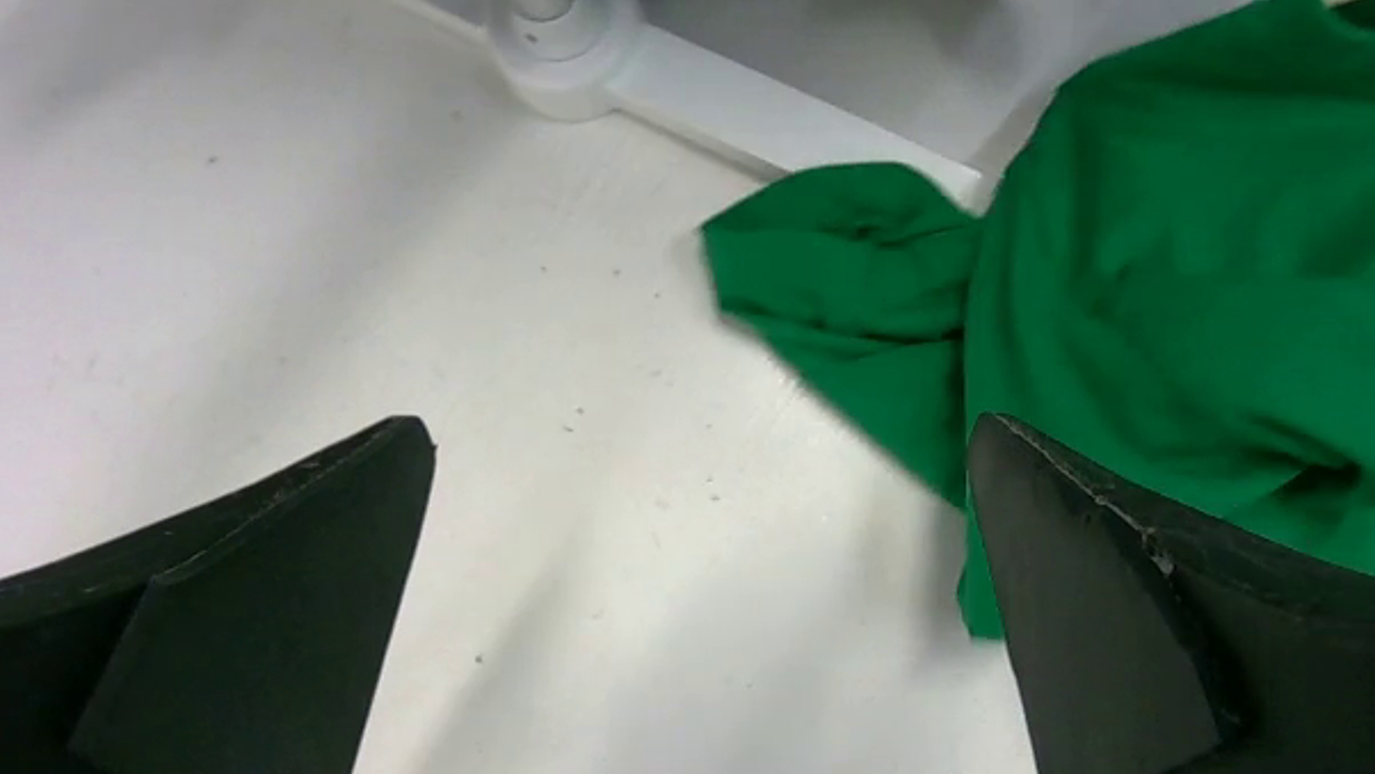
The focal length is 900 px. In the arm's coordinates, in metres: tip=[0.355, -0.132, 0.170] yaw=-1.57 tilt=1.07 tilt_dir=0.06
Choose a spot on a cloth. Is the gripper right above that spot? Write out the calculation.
Cloth: pixel (1202, 284)
Going straight down, the gripper lands at: (762, 467)
Gap right in the picture ≈ 0.144 m
Gap up in the picture ≈ 0.056 m
Picture right, in the arm's axes = (cos(yaw), sin(yaw)) = (cos(-1.57), sin(-1.57)) = (0.001, -1.000)
Picture up, in the arm's axes = (-sin(yaw), cos(yaw)) = (1.000, 0.001)
Move = gap right * picture right + gap up * picture up = 0.144 * (0.001, -1.000) + 0.056 * (1.000, 0.001) = (0.056, -0.144) m
New position = tip + move = (0.355, -0.132) + (0.056, -0.144) = (0.411, -0.276) m
Distance to move = sqrt(0.056^2 + (-0.144)^2) = 0.155 m
Lined up (within 0.02 m)? 0.155 >= 0.02, so no
